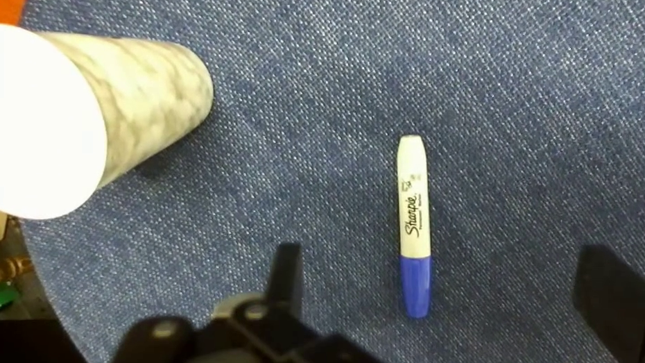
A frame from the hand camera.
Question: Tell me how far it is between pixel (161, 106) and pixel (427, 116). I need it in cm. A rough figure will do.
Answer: 17cm

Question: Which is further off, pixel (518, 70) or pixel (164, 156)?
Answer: pixel (164, 156)

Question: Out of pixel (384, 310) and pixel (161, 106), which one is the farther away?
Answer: pixel (384, 310)

